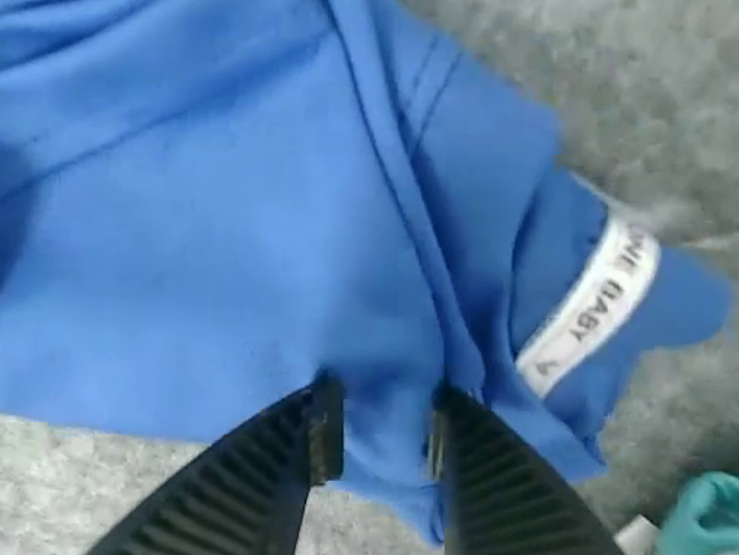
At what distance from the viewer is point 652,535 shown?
15.7 centimetres

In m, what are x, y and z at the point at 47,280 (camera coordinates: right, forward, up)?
(-0.063, 0.130, -0.001)

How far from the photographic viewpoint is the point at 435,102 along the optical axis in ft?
0.363

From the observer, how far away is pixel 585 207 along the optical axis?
0.117 m

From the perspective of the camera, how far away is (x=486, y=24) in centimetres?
11.2

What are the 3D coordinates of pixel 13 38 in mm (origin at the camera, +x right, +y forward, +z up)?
(-59, 111, 39)

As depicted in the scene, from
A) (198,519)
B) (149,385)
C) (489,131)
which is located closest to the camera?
(198,519)

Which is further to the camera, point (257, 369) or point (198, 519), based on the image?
point (257, 369)

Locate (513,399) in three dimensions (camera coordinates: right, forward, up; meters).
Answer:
(0.028, 0.127, -0.024)

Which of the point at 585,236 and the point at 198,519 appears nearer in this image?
the point at 198,519

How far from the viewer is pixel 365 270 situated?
121 mm

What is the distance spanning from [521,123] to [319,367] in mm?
59

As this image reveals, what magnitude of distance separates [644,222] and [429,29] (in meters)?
0.055

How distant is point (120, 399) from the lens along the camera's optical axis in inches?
5.45

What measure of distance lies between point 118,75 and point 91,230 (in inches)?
1.20

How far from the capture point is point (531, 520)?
9.1 cm

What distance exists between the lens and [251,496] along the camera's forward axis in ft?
0.317

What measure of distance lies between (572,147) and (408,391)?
55 mm

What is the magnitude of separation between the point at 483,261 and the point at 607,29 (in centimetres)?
4.4

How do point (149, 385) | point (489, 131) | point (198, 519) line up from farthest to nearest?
point (149, 385), point (489, 131), point (198, 519)

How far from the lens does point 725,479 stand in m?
0.132

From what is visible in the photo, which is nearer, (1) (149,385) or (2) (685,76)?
(2) (685,76)
